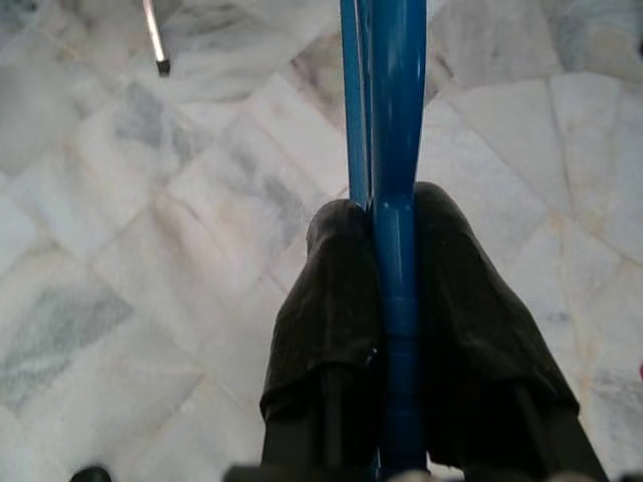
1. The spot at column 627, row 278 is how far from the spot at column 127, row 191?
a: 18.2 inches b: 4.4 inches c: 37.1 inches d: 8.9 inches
c
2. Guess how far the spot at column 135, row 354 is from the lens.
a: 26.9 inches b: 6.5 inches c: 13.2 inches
a
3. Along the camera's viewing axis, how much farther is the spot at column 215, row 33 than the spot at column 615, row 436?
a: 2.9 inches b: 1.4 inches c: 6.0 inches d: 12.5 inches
d
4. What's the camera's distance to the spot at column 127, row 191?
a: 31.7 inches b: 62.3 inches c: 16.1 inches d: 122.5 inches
a
